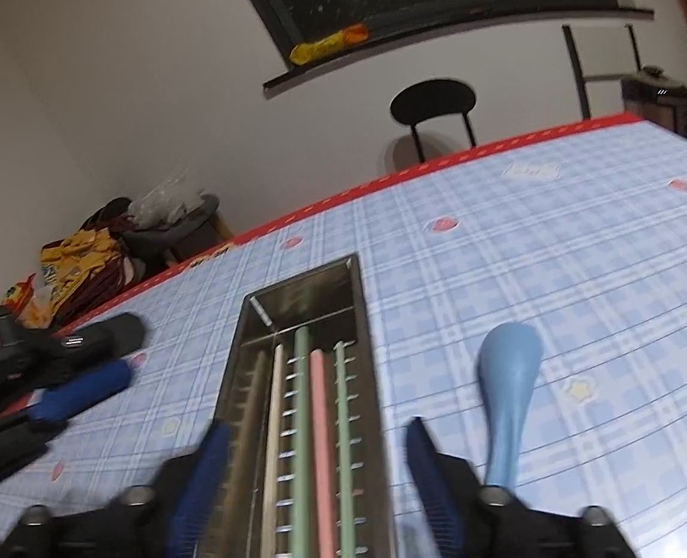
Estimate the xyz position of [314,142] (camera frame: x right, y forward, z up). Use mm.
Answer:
(-87, 1151, 449)

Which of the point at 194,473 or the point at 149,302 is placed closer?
the point at 194,473

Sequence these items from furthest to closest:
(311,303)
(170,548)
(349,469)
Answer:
(311,303) → (349,469) → (170,548)

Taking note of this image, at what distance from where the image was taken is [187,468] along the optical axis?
0.275ft

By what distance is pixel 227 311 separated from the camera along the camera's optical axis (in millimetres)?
366

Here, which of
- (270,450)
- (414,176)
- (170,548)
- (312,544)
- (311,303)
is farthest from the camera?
(414,176)

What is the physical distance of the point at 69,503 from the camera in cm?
21.6

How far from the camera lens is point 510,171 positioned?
377 mm

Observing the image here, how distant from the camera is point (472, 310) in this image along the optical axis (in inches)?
9.33

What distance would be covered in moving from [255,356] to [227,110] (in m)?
1.068

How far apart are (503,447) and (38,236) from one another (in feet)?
4.134

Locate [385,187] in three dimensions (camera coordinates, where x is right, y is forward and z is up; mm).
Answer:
(54, 462, 118)

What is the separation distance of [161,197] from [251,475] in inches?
39.30

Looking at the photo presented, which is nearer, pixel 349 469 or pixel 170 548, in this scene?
pixel 170 548

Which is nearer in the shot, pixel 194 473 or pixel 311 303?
pixel 194 473

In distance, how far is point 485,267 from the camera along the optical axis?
0.872ft

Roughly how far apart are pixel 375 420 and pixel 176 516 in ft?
0.323

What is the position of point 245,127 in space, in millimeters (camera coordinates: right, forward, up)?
(-307, 1111, 504)

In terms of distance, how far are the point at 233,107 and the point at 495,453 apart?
3.941 feet

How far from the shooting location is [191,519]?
0.073m

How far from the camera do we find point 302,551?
0.463 ft

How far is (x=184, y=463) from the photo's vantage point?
0.283 feet

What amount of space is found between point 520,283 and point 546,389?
9.0cm
